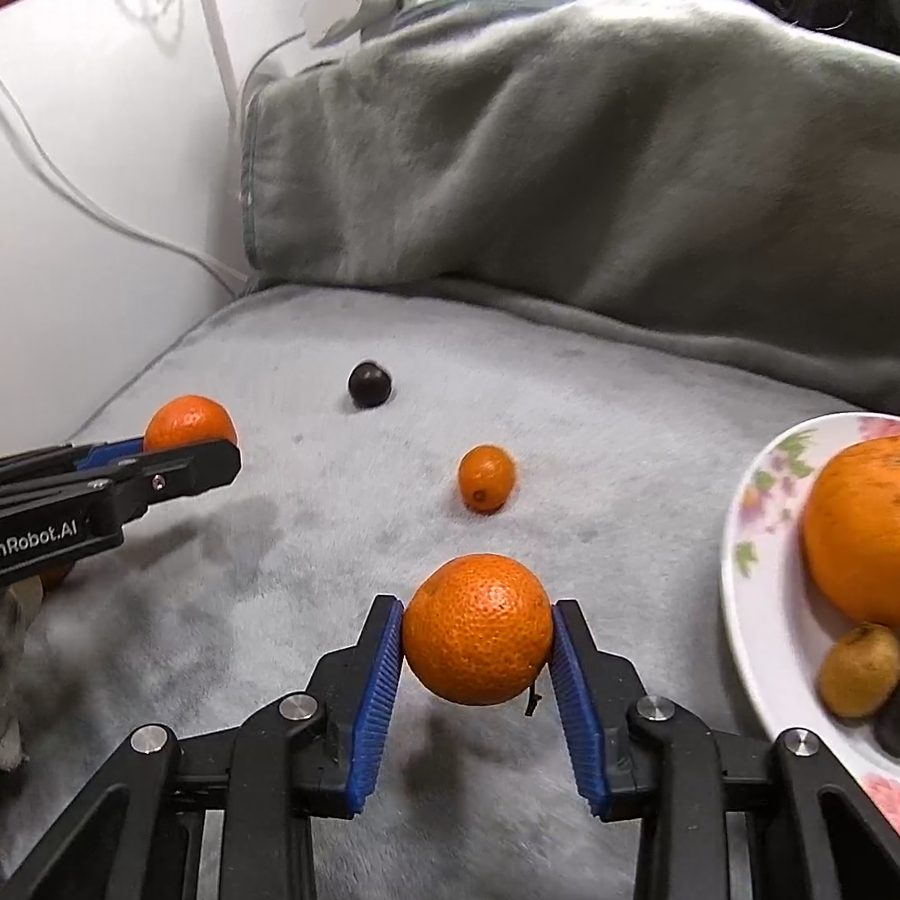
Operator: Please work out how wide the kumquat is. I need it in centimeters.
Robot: 2.4
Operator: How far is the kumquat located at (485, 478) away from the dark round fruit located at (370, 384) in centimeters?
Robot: 10.1
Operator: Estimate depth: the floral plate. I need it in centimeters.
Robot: 14.3
